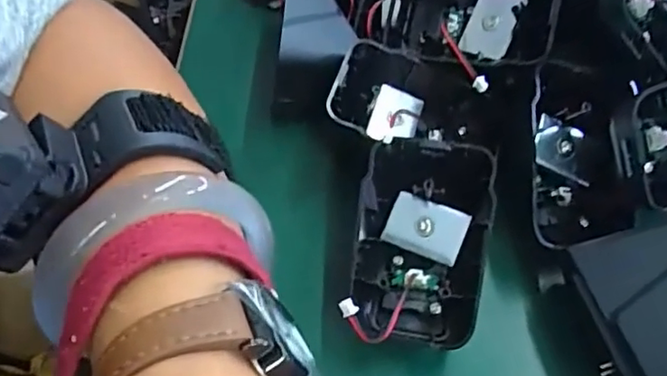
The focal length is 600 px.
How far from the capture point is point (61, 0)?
22.2cm

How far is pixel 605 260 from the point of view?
19.2 centimetres

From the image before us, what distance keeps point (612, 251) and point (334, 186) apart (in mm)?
105

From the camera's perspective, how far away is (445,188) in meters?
0.211

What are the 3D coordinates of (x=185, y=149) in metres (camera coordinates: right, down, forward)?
(-0.043, -0.011, 0.173)

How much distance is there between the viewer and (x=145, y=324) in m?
0.121

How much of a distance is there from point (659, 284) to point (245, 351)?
129 millimetres

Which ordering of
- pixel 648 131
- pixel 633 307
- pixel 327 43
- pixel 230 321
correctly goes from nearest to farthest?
pixel 230 321 → pixel 633 307 → pixel 648 131 → pixel 327 43

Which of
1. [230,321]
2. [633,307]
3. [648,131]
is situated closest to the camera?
[230,321]

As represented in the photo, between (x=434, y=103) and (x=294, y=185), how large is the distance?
67 mm

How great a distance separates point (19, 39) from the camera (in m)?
0.200

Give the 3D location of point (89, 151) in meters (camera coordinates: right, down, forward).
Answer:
(-0.071, -0.011, 0.173)

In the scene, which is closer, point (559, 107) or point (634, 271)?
point (634, 271)

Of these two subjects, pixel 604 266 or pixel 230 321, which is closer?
pixel 230 321

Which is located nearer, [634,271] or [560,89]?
[634,271]

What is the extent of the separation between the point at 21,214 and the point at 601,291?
0.172 metres

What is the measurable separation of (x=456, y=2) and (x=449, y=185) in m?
0.095

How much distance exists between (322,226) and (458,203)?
0.175ft

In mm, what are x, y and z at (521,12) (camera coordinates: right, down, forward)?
(74, -70, 237)

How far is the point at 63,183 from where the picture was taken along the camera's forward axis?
0.534ft

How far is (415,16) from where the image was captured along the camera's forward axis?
0.266 metres

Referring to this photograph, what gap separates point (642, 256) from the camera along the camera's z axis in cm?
18.6

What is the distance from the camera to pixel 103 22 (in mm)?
226
